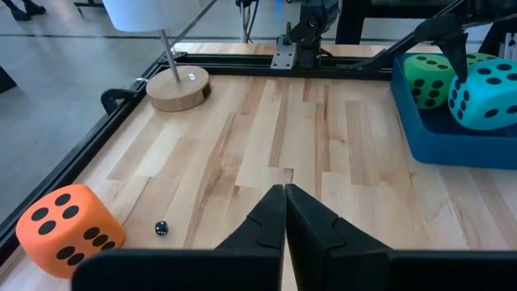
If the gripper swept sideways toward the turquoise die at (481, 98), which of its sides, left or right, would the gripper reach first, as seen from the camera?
Left
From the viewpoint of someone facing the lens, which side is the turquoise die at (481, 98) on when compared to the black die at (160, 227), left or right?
Left
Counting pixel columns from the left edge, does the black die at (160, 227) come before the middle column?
Yes
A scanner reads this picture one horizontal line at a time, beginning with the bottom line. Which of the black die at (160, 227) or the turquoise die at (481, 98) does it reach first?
The black die
